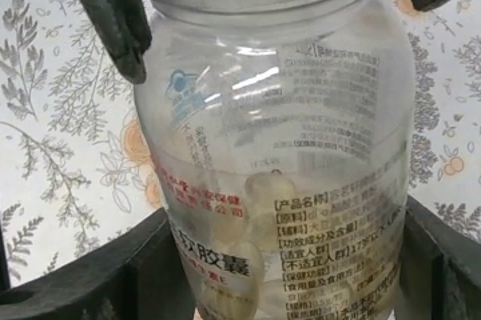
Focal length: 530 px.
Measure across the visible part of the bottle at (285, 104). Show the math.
Actual span: about 4.6 cm
Edges: (141, 120), (413, 90)
Span in the image = sqrt((413 - 141)^2 + (120 - 90)^2) = 274 px
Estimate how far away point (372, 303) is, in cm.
10.9
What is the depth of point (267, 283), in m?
0.094
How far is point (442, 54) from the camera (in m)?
0.418
